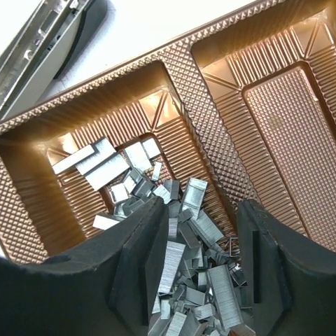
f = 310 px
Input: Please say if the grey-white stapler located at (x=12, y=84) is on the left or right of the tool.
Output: left
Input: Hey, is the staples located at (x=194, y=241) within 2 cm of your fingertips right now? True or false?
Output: false
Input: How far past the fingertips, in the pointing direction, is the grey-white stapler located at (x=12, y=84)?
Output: 7.1 cm
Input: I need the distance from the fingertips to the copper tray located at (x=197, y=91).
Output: 5.7 cm
